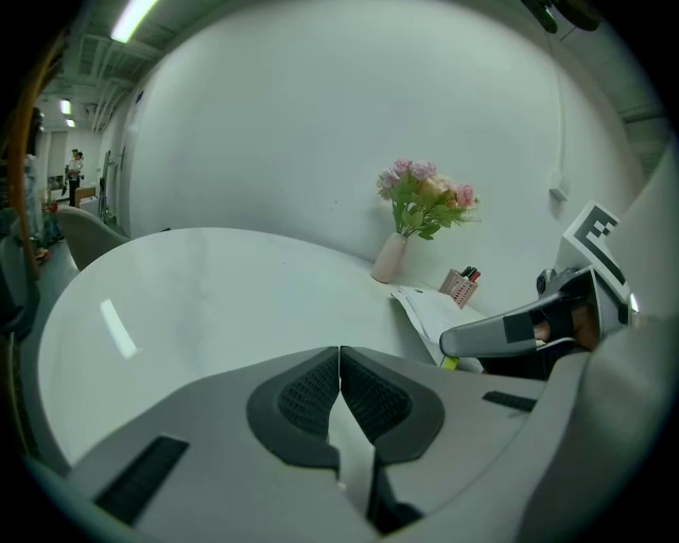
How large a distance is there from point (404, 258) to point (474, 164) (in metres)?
0.395

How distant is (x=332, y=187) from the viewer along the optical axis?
49.2 cm

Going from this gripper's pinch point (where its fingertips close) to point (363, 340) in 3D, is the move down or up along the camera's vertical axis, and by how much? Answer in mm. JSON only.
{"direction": "down", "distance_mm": 41}

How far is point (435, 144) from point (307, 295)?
572 millimetres

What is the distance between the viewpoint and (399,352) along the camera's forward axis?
19.8cm

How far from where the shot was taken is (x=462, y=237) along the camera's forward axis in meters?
0.445

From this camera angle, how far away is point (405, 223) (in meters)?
0.348

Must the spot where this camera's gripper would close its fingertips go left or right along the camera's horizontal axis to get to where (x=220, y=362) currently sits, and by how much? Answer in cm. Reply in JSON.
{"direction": "left", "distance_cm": 11.3}

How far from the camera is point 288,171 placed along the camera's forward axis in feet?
1.636

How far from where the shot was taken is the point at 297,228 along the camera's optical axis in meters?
0.556

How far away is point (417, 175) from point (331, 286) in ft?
0.960

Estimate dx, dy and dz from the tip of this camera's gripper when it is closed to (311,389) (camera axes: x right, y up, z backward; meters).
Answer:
(-0.023, -0.014, 0.033)

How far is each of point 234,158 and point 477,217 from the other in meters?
0.933

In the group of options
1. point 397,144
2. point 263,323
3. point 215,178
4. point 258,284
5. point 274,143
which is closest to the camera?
point 263,323

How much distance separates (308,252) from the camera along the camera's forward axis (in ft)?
1.400

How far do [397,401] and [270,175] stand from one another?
2.210ft

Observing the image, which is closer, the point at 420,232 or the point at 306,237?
the point at 420,232

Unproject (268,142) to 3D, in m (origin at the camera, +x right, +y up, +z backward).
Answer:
(-0.259, 0.475, -0.476)

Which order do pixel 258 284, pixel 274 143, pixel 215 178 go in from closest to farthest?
pixel 258 284
pixel 274 143
pixel 215 178

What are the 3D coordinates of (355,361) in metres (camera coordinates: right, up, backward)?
(0.010, -0.051, -0.083)

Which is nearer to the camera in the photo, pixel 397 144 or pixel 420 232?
pixel 420 232

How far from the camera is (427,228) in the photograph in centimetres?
34.8

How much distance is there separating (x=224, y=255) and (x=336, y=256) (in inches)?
11.73

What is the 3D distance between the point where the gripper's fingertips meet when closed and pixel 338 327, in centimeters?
10.5

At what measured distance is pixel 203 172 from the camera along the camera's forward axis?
22.13 inches

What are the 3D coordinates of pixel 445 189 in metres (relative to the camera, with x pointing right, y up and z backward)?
(0.221, 0.169, -0.278)
